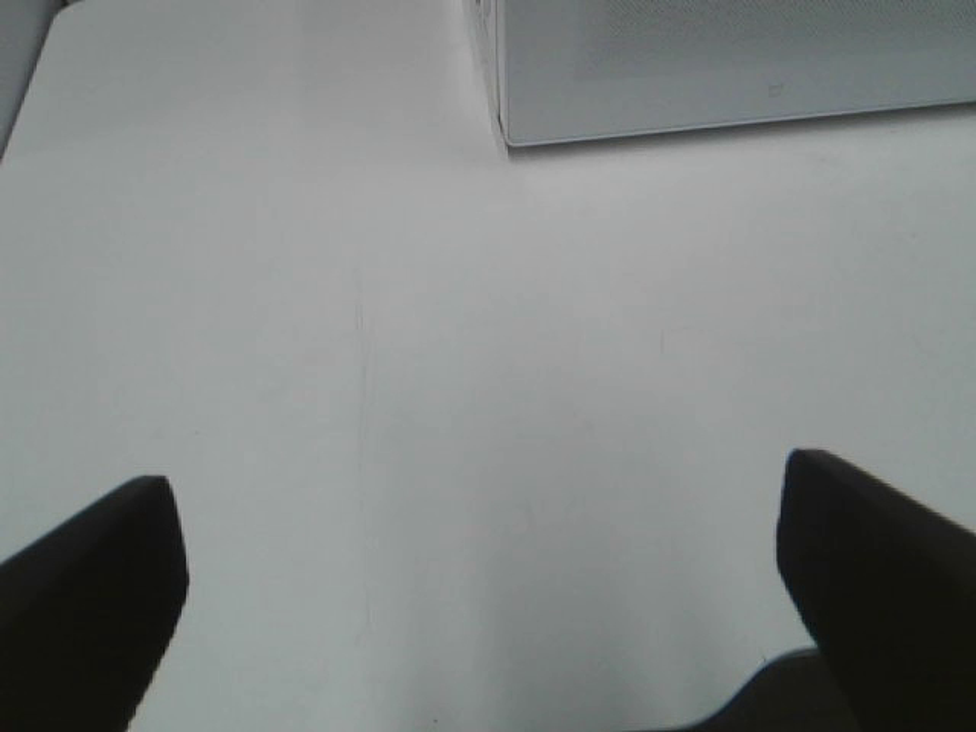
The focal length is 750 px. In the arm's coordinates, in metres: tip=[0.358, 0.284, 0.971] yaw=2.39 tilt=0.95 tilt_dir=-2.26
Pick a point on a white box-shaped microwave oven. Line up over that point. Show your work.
White box-shaped microwave oven: pixel (581, 69)
Going straight down, the gripper lands at: (513, 722)
Error right in the image ≈ 0.047 m
Error up in the image ≈ 0.344 m
Image right, in the arm's axes = (cos(yaw), sin(yaw)) = (cos(2.39), sin(2.39)) = (-0.731, 0.683)
Image up, in the arm's axes = (-sin(yaw), cos(yaw)) = (-0.683, -0.731)
Move = error right × image right + error up × image up = 0.047 × (-0.731, 0.683) + 0.344 × (-0.683, -0.731) = (-0.269, -0.219) m
Target = tip + move = (0.358, 0.284) + (-0.269, -0.219) = (0.089, 0.065) m
Length of the move = √((-0.269)² + (-0.219)²) = 0.347 m
Already lined up (within 0.02 m)? 0.347 ≥ 0.02, so no
